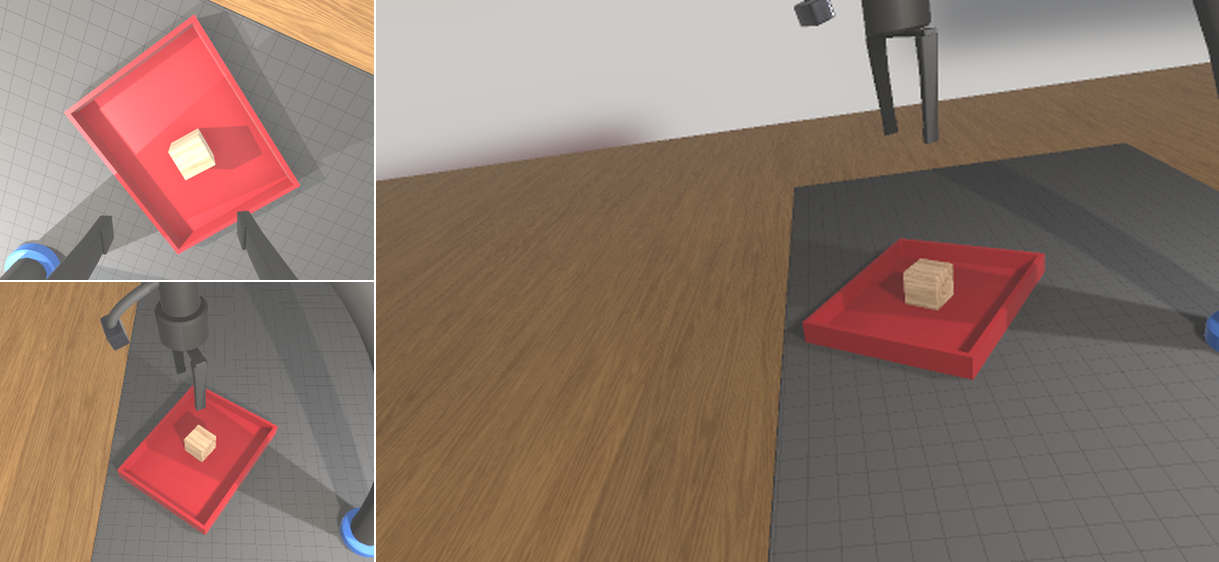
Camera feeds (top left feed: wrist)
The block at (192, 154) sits 336 mm from the camera.
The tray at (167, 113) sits 371 mm from the camera.
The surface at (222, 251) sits 433 mm from the camera.
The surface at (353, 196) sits 399 mm from the camera.
